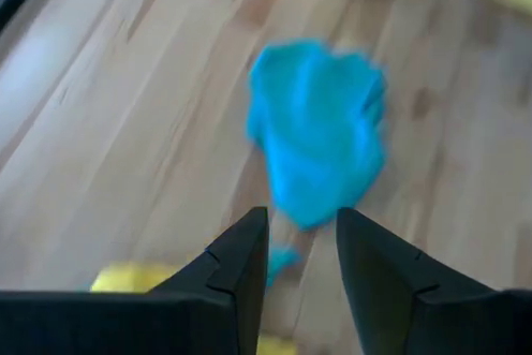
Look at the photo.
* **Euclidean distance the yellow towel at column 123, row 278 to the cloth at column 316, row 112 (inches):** 8.8
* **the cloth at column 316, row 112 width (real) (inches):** 5.0
